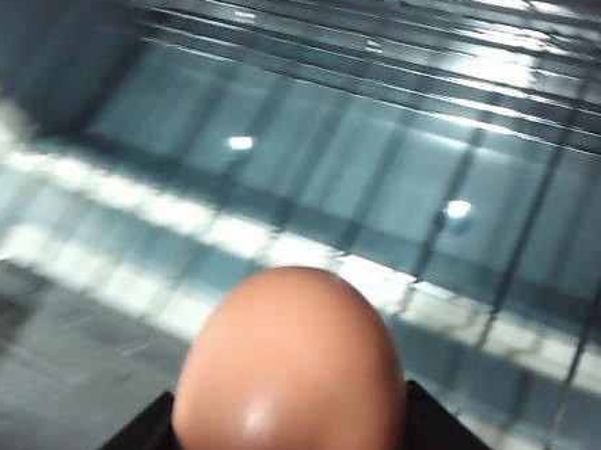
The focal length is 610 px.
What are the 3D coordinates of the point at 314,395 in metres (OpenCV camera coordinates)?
(0.002, 0.028, 0.101)

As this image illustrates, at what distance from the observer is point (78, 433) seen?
0.822ft

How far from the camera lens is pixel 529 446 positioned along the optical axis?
0.21 meters

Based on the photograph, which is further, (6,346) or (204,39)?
(204,39)

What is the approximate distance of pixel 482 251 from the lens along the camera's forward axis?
0.773ft

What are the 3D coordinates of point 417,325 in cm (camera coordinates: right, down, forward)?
(4.3, 3.7, 22.4)

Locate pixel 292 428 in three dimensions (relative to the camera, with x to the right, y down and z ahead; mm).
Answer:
(-1, 34, 99)

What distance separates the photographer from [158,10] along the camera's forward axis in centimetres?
31.6

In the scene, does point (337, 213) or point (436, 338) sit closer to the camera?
point (436, 338)

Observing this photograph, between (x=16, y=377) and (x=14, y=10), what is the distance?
0.516 ft

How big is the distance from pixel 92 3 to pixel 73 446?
201 mm

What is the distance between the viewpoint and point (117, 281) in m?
0.26

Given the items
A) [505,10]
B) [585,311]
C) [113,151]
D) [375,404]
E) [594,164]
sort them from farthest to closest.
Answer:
[113,151] → [505,10] → [594,164] → [585,311] → [375,404]

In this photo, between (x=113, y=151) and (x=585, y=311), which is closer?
(x=585, y=311)

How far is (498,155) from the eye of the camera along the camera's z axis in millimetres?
253

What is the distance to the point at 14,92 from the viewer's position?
10.36 inches

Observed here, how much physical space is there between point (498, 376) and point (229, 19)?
21.0 centimetres

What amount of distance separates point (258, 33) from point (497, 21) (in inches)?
4.35

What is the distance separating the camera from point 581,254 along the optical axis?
9.03 inches

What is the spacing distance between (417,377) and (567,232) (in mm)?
80

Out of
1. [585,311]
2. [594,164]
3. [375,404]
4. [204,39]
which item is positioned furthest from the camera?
[204,39]

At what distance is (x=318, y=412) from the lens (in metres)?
0.10
